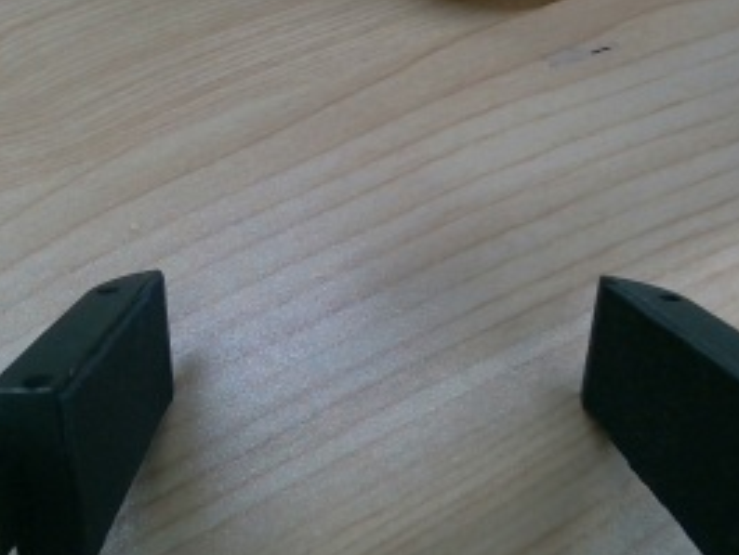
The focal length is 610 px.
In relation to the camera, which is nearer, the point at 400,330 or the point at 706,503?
the point at 706,503

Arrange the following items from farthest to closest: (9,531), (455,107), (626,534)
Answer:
1. (455,107)
2. (626,534)
3. (9,531)

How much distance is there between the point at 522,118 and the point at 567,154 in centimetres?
1.3

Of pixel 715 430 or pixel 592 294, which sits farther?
pixel 592 294

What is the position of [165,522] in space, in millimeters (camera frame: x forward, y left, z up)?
(92, 32, -39)

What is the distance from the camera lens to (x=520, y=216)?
12.6 cm

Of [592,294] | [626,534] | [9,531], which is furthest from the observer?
[592,294]

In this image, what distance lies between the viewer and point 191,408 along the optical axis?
0.10 meters

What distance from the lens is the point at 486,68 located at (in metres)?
0.15

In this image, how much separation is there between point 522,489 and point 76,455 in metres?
0.07

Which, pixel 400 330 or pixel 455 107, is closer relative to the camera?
pixel 400 330

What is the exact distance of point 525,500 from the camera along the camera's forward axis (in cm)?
9.9

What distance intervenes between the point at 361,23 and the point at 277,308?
0.264 ft

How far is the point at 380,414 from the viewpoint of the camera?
0.341 ft

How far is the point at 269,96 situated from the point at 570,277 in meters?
0.08

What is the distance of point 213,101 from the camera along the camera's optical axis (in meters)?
0.14

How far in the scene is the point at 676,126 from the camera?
0.14 metres

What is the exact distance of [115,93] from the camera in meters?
0.13

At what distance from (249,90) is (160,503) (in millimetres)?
90

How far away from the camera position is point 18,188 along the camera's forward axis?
0.12 meters

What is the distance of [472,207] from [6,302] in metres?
0.09

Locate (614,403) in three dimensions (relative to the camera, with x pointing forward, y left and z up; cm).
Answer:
(8.8, -3.4, -1.8)

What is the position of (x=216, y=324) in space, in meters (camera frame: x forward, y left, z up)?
(0.109, 0.028, -0.009)
